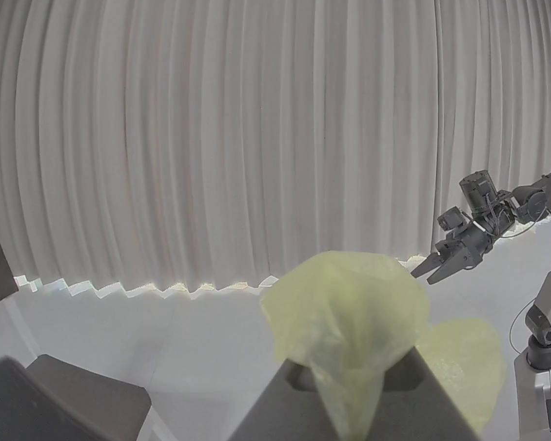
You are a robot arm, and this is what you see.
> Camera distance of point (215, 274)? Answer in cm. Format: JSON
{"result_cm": 155.1}
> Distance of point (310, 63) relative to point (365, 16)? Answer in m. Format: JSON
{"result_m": 0.461}
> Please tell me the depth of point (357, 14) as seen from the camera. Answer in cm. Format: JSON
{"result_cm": 106.9}
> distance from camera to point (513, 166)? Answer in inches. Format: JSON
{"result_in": 55.5}
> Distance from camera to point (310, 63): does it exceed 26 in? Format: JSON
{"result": true}
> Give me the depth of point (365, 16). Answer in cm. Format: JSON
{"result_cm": 108.2}
